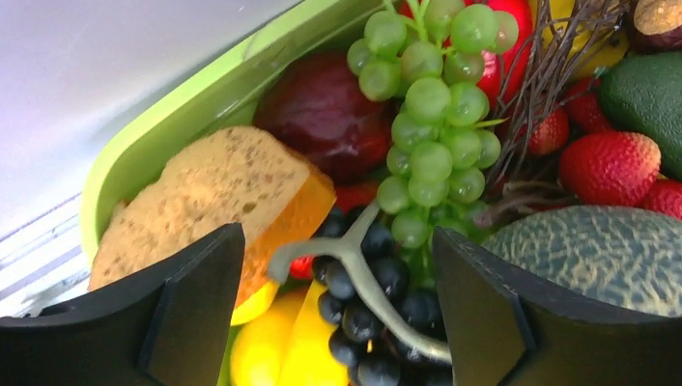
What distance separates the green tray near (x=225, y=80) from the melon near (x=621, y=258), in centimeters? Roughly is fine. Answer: The distance is about 18 cm.
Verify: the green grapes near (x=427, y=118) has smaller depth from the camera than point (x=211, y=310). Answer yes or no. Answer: no
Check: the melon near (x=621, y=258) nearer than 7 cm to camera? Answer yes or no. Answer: no
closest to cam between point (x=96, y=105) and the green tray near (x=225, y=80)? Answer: The closer one is point (x=96, y=105).
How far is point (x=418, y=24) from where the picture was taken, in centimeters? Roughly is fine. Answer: 18 cm.
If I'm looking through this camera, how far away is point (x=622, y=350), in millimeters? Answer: 50 mm, roughly.
